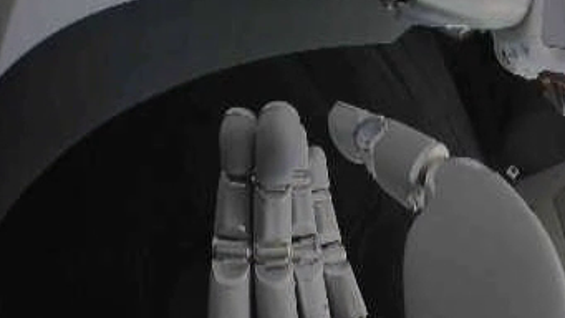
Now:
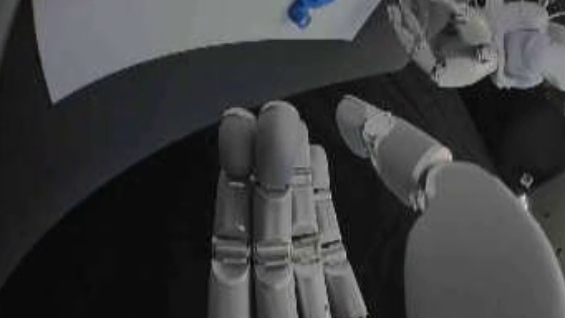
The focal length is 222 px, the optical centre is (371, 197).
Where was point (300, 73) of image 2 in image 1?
[266, 34]
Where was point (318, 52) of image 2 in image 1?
[288, 9]
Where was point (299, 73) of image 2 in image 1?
[264, 34]
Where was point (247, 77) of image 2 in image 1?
[196, 35]
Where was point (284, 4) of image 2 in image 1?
out of view
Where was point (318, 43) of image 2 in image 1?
out of view
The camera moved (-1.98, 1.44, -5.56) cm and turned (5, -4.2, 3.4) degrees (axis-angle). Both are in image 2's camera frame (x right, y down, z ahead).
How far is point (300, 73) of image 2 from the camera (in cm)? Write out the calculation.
In image 1: (266, 34)
Lens distortion: too large to triangulate
Depth by eye ≈ 35.6 cm
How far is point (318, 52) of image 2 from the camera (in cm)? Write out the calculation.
In image 1: (288, 9)
Lens distortion: too large to triangulate
Depth by eye ≈ 33.7 cm
